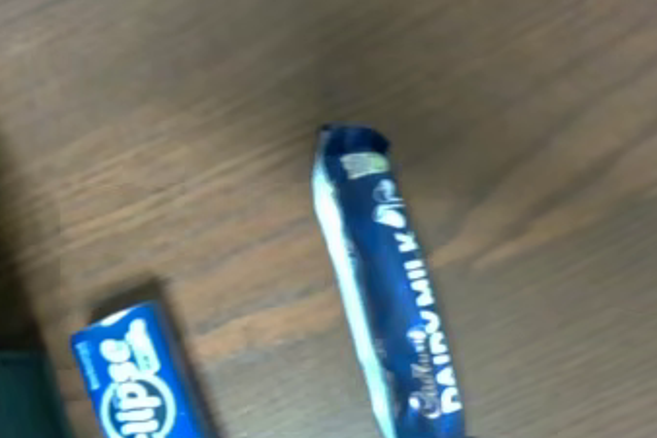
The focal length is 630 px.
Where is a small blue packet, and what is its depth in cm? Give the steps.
Pixel: (358, 205)
Opposite edges: (347, 313), (431, 288)
Span in pixels = √((431 - 347)² + (313 - 288)²) = 88 px
Actual span ≈ 3.6 cm
Depth = focal length × actual span / span in pixels = 630 × 3.6 / 88 = 25.8 cm
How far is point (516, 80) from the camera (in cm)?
27.6
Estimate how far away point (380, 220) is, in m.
0.250
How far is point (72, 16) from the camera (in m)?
0.304
